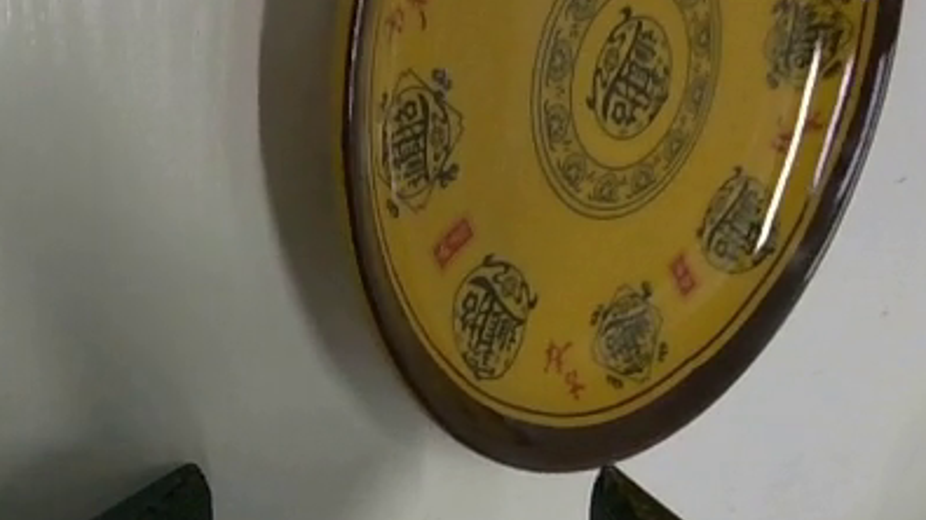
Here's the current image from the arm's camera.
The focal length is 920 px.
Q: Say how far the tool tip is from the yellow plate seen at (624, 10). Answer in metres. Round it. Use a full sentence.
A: The straight-line distance between the gripper tips and the yellow plate seen at (624, 10) is 0.10 m.
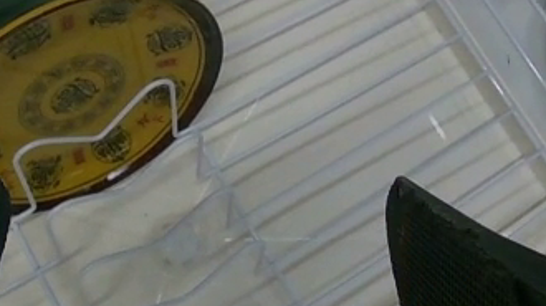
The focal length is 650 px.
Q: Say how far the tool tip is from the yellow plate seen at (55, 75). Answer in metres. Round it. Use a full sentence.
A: The straight-line distance between the gripper tips and the yellow plate seen at (55, 75) is 0.17 m.
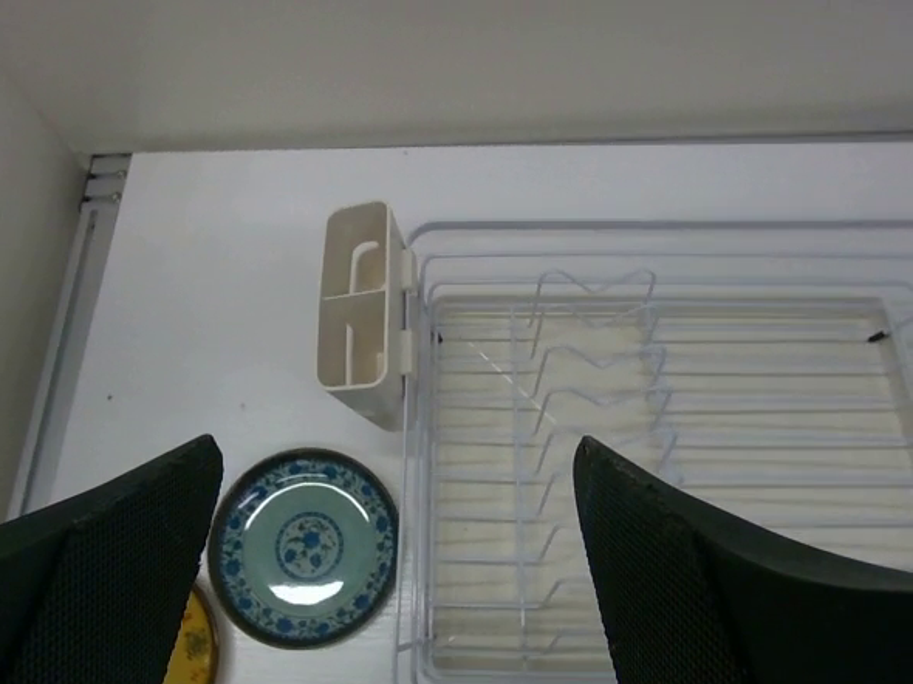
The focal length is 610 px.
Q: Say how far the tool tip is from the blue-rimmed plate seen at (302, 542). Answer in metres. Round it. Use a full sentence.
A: The straight-line distance between the gripper tips and the blue-rimmed plate seen at (302, 542) is 0.36 m.
